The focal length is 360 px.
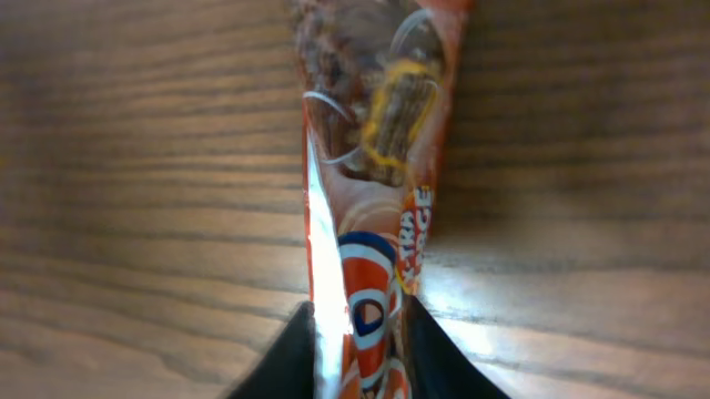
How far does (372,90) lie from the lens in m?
0.080

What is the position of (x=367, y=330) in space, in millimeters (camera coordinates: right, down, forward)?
(4, 29, 79)

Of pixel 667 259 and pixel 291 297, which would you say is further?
pixel 291 297

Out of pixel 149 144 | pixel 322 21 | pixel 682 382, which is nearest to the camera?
pixel 322 21

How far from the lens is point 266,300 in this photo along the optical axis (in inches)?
5.18

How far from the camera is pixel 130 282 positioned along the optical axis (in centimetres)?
14.6

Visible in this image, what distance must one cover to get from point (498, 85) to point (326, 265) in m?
0.069

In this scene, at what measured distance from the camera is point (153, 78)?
0.125 m

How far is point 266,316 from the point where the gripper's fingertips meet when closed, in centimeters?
5.0

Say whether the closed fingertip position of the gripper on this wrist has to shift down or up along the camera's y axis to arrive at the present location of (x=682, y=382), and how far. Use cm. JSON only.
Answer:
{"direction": "down", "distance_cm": 1.8}

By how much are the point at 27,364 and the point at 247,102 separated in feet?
0.567

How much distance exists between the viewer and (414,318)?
0.263 ft

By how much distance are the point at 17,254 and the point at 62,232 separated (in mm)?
31

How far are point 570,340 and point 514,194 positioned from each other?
0.048 metres

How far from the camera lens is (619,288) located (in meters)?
0.102

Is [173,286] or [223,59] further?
[173,286]

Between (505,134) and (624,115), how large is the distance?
3.0 centimetres

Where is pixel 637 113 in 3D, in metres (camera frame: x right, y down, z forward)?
(0.075, -0.022, 0.093)

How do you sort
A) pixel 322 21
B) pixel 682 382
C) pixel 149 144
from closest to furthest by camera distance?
1. pixel 322 21
2. pixel 682 382
3. pixel 149 144

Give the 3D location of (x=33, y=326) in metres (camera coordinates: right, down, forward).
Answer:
(-0.147, 0.060, 0.165)

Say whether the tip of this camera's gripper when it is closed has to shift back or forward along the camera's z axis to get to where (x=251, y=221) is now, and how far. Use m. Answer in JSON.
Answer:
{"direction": "forward", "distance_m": 0.032}

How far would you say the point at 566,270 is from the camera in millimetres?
105

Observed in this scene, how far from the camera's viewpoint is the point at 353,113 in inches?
3.16

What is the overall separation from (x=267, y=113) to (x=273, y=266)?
5.3cm

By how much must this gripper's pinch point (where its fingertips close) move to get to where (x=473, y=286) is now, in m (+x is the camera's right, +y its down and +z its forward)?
(0.038, -0.007, 0.018)

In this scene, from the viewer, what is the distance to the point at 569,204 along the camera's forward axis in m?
0.101

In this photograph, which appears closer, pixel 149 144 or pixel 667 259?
pixel 667 259
